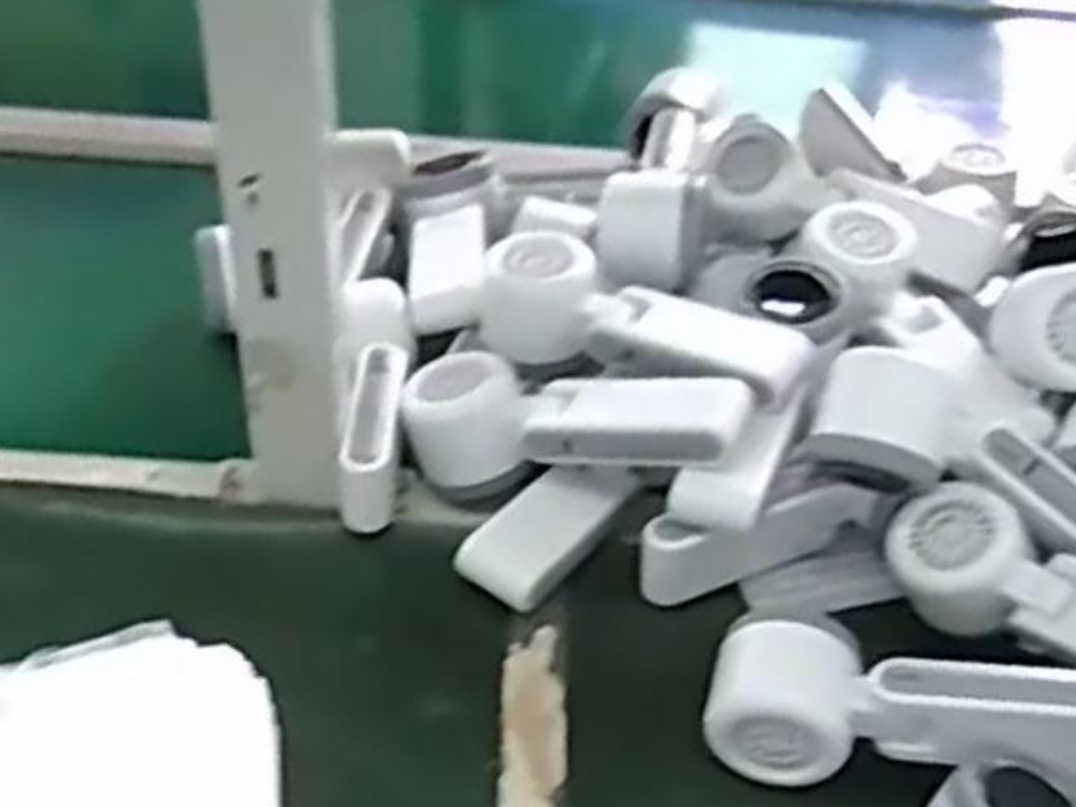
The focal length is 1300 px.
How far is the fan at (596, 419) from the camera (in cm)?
61.3
